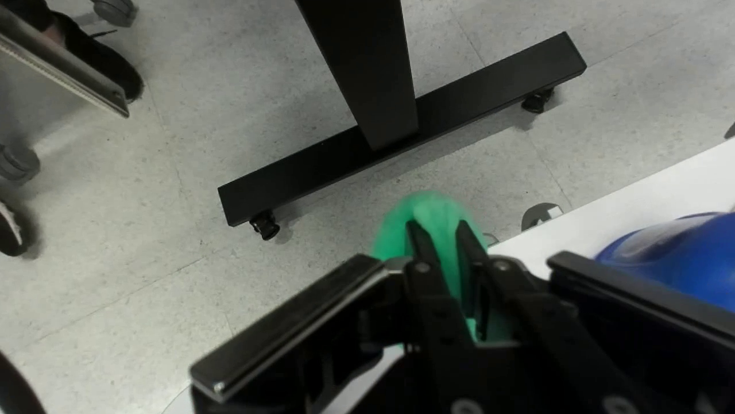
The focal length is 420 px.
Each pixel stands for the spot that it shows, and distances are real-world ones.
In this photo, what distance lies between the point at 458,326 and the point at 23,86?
1.190 m

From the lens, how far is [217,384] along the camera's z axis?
82 millimetres

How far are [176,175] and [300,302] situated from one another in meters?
0.803

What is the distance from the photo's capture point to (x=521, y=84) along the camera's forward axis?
25.51 inches

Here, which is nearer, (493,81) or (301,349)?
(301,349)

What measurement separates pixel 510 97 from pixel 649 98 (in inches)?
9.66

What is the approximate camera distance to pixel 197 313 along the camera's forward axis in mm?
762

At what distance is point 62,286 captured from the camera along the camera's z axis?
2.696 ft

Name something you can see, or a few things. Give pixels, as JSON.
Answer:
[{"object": "green plushie", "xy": [394, 238]}]

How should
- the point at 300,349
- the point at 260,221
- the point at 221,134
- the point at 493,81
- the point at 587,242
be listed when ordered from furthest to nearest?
the point at 221,134 > the point at 260,221 > the point at 493,81 > the point at 587,242 > the point at 300,349

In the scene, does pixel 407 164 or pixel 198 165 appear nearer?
pixel 407 164

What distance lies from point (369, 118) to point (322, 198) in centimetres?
25.7

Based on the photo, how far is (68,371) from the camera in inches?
30.88

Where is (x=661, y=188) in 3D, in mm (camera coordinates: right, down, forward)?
(170, -11, 244)

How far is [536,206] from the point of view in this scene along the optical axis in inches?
26.61

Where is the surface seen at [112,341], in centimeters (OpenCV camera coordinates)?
(-47.2, 24.7, 78.1)

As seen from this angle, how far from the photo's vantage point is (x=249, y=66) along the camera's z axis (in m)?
0.843

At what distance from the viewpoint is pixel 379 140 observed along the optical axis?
622 millimetres
